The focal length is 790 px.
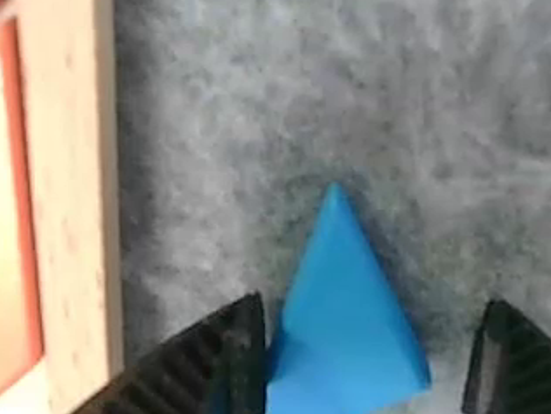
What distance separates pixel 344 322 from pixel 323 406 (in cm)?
1.5

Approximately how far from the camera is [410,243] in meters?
0.117

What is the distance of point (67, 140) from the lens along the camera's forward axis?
103 millimetres

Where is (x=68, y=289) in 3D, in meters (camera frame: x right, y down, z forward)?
(-0.029, 0.011, 0.113)

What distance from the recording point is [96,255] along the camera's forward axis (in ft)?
0.360

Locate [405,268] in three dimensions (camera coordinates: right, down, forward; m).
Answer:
(0.020, 0.009, 0.119)

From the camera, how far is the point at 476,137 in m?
0.109

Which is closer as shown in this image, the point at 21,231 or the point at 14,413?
the point at 21,231

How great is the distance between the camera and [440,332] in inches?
4.85

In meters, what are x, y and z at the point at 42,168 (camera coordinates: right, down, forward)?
(-0.030, -0.005, 0.105)

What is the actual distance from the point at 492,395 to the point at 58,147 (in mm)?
65

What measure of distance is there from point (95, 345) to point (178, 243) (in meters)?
0.019

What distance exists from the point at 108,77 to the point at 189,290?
37 mm

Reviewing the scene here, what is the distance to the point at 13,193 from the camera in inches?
4.19

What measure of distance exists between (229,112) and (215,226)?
1.8 centimetres

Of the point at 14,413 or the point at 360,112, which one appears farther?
the point at 14,413

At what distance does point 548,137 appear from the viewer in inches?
4.24

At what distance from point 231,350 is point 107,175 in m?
0.029

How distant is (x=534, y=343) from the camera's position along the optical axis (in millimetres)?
106

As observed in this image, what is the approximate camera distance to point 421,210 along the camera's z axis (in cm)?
11.4
